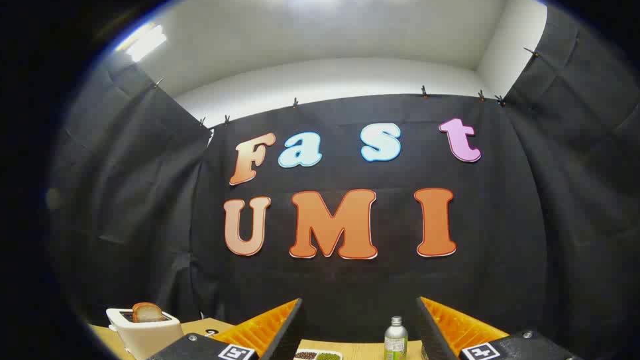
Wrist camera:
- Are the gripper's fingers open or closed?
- The gripper is open, with a wide gap between its two fingers.
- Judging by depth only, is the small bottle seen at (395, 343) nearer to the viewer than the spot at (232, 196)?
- Yes
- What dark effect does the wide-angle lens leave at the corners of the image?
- The corners are blacked out by a rounded, dark vignette.
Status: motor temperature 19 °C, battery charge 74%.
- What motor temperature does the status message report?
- 19 °C
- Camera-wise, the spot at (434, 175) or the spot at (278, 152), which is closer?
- The spot at (434, 175) is in front.
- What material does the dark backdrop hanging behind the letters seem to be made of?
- Fabric
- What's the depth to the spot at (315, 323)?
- About 28.0 in from the camera.
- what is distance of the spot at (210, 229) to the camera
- The depth is 45.4 in.
